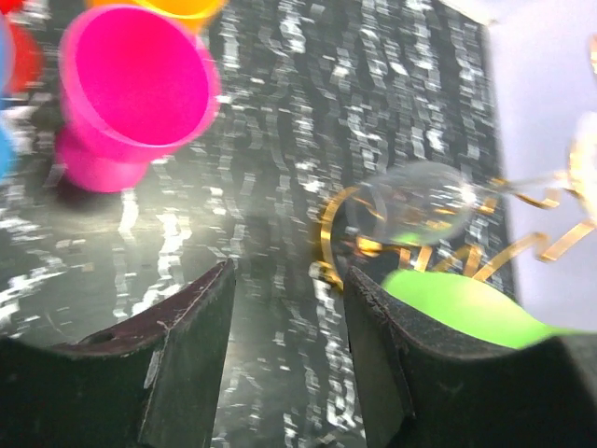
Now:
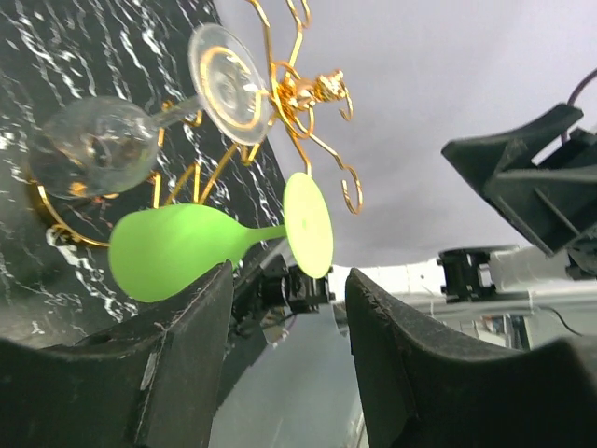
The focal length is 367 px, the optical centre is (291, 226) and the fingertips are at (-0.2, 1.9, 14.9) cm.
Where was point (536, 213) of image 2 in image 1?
out of view
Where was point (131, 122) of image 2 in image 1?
[457, 187]
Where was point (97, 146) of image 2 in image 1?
[412, 201]
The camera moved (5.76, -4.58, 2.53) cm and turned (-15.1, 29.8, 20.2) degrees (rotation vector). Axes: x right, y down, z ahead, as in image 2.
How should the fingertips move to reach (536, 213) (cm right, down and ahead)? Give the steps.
Match in image 1: out of view, so can't triangulate
Depth by eye ≈ 25.9 cm
Right of the camera ≈ 17.5 cm
Down from the camera ≈ -1.0 cm
Offset = (right, down, depth) − fingertips = (17.5, -1.0, 25.9) − (-0.2, 1.9, 14.9) = (17.7, -2.9, 11.0) cm
Between the fingers? no
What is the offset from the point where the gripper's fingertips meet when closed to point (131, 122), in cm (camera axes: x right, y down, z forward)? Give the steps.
Match in image 1: (457, 187)
Lens distortion: small
Corrected for the turn = (457, 187) rotated by (15.1, -29.8, -20.2) degrees = (222, 68)
Disparity in x = 222 − 131 = 91 px
Pixels from centre = 222 − 291 = -69 px
Depth = (focal length × move right − pixels from centre × move ahead) / disparity = (367 × 5.76 − (-69) × 2.53) / 91 = (2113.92 − (-174.57)) / 91 = 2288.49 / 91 = 25.1 cm
Right of the camera = (x − centre x) × depth / focal length = (131 − 291) × 25.1 / 367 = -10.9 cm
Down from the camera = (y − centre y) × depth / focal length = (122 − 226) × 25.1 / 367 = -7.1 cm
Offset = (right, down, depth) − fingertips = (-10.9, -7.1, 25.1) − (-0.2, 1.9, 14.9) = (-10.7, -9.0, 10.2) cm
Between the fingers? no
